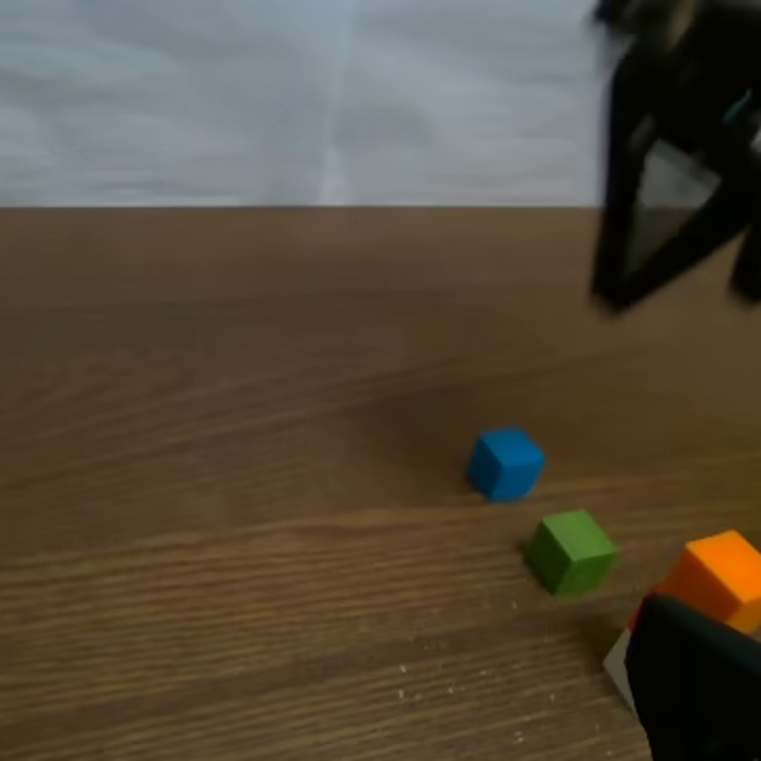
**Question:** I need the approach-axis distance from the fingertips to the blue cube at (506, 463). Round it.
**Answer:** 23 cm

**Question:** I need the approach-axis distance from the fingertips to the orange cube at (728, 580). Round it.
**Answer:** 13 cm

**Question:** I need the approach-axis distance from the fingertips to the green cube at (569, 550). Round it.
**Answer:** 18 cm

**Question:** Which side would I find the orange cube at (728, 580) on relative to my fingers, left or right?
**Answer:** Right

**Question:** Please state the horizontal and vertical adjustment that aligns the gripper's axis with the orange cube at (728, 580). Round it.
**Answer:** 15 cm right, then 10 cm down

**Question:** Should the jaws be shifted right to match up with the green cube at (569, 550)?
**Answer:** Yep

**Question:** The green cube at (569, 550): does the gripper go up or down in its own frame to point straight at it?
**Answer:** Down

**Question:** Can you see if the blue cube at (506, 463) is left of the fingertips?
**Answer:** Nope

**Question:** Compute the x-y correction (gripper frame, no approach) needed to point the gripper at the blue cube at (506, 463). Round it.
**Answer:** 10 cm right, then 12 cm down

